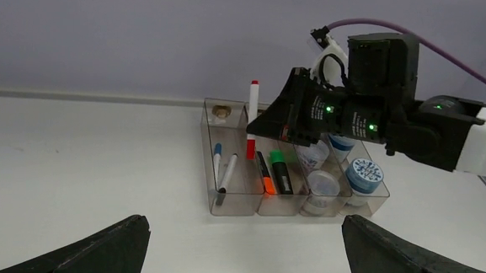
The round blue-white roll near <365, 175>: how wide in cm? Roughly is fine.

Approximately 6 cm

